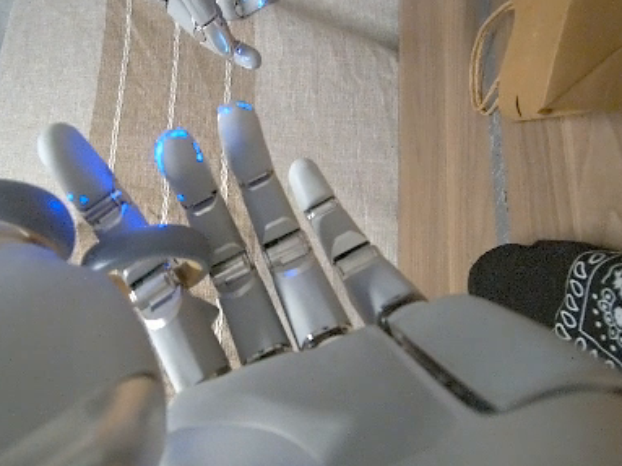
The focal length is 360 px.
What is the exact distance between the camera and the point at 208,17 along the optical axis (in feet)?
0.915

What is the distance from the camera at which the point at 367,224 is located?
64.8cm

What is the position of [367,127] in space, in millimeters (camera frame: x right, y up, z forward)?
(90, 169, 698)

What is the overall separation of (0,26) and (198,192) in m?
1.388

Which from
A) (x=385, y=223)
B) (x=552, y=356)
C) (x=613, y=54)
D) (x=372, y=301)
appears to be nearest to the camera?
(x=552, y=356)

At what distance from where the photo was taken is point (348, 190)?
2.168 ft

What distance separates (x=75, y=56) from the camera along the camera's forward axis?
68.1cm

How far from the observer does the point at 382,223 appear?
0.652 meters

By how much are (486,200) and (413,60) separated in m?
0.337

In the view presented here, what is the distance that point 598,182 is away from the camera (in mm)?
279

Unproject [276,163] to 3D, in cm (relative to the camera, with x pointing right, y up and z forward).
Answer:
(-6.6, 11.4, 66.2)

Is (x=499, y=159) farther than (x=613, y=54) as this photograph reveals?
Yes

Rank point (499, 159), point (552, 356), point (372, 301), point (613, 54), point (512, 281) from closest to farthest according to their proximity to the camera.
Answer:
point (552, 356), point (372, 301), point (613, 54), point (512, 281), point (499, 159)

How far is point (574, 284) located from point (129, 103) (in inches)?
27.61

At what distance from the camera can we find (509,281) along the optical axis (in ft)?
0.982

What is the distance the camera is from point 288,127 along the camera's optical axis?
0.683m

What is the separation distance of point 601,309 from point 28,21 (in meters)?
0.996

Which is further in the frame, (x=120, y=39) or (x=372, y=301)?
(x=120, y=39)

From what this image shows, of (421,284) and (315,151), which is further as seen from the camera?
(315,151)

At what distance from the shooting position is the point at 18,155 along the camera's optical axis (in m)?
0.593

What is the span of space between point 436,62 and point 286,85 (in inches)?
10.11

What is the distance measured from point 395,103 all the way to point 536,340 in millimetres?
690

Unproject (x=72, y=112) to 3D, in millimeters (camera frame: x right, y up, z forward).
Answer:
(-467, 222, 639)
